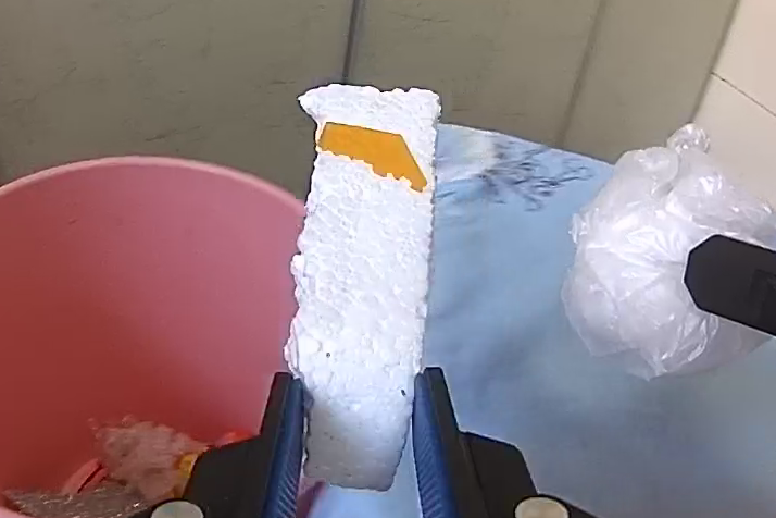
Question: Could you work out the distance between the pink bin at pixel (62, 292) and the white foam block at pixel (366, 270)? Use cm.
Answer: About 28.6 cm

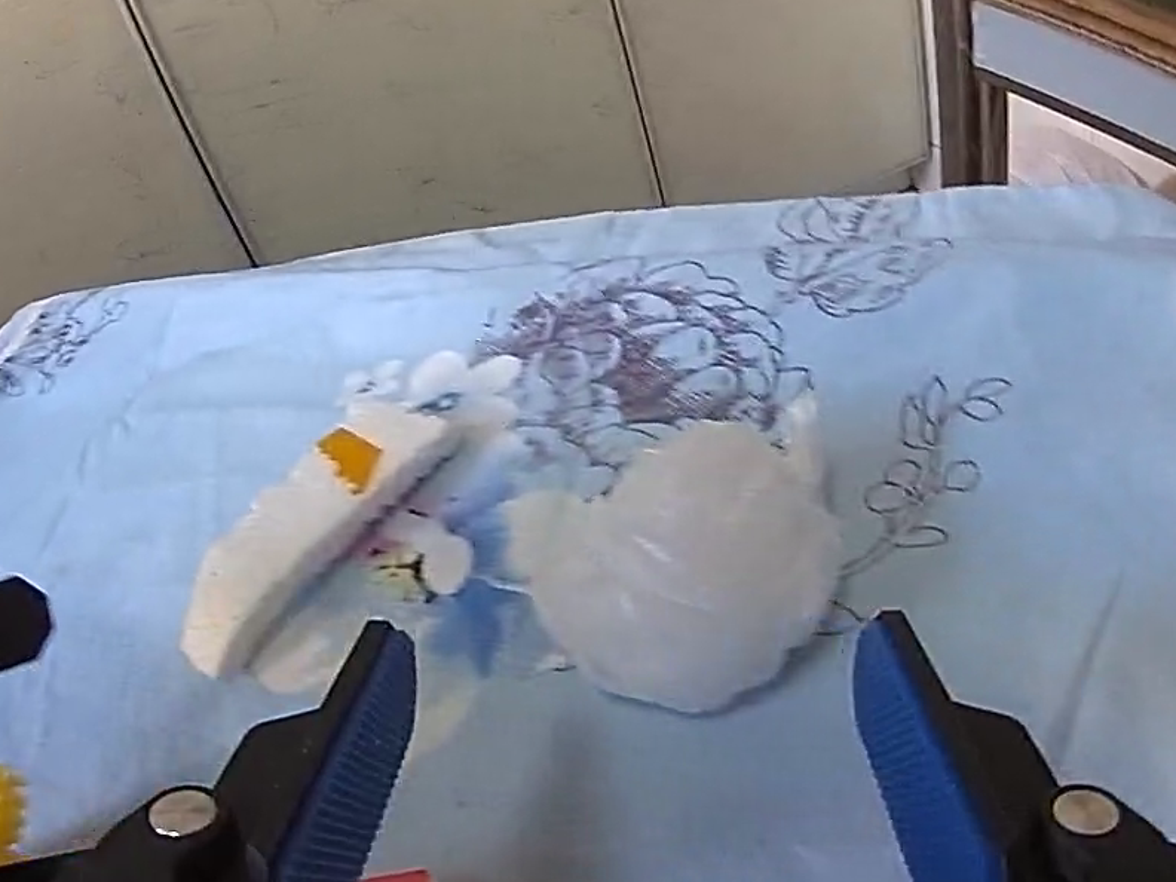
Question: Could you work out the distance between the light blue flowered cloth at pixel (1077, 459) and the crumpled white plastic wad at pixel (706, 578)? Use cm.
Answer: About 10.7 cm

